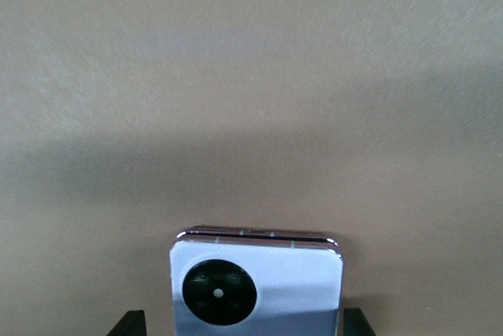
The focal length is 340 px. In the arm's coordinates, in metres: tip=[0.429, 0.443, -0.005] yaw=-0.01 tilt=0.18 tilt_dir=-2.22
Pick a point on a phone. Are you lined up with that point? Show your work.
Phone: pixel (255, 323)
Going straight down, the gripper lands at: (245, 315)
Error right in the picture ≈ 0.008 m
Error up in the picture ≈ 0.009 m, ignoring height (the point only appears below the landing spot because of the viewpoint)
Picture right, in the arm's axes = (cos(yaw), sin(yaw)) = (cos(-0.01), sin(-0.01)) = (1.000, -0.010)
Picture up, in the arm's axes = (-sin(yaw), cos(yaw)) = (0.010, 1.000)
Move = error right · picture right + error up · picture up = 0.008 · (1.000, -0.010) + 0.009 · (0.010, 1.000) = (0.008, 0.009) m
Goal = tip + move = (0.429, 0.443) + (0.008, 0.009) = (0.437, 0.452) m
Length of the move = √(0.008² + 0.009²) = 0.012 m
Lined up (within 0.02 m)? 0.012 < 0.02, so yes
